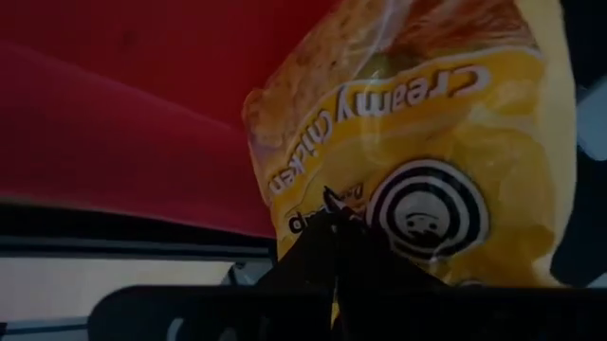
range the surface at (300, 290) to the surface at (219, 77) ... 0.135m
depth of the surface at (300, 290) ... 0.036m
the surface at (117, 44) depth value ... 0.128m
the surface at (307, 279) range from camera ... 0.060m
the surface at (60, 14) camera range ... 0.116m
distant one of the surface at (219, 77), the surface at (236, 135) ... The surface at (236, 135)
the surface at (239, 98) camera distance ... 0.160m
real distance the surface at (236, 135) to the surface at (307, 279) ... 0.126m
